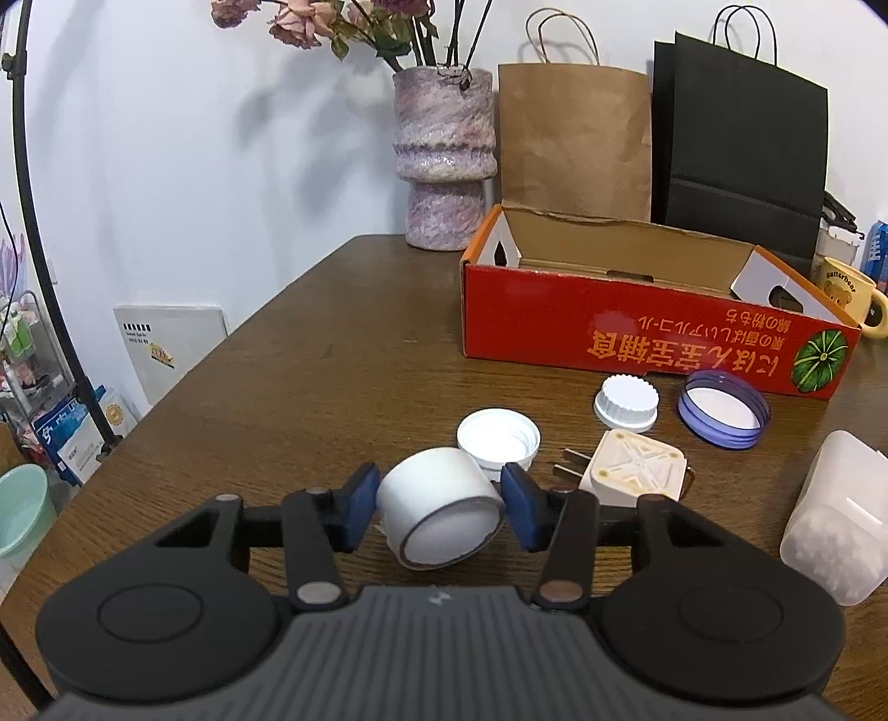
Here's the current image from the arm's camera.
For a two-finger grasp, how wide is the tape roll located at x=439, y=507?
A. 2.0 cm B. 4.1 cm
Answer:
B. 4.1 cm
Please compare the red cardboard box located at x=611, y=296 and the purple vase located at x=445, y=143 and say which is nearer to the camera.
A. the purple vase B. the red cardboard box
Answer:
B. the red cardboard box
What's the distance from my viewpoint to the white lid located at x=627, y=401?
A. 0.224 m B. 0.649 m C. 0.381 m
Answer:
A. 0.224 m
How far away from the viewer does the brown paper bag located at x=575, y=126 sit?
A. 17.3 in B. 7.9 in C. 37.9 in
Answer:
A. 17.3 in
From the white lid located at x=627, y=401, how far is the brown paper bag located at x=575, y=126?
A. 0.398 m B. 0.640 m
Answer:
A. 0.398 m
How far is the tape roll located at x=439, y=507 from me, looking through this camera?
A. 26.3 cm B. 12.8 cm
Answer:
B. 12.8 cm
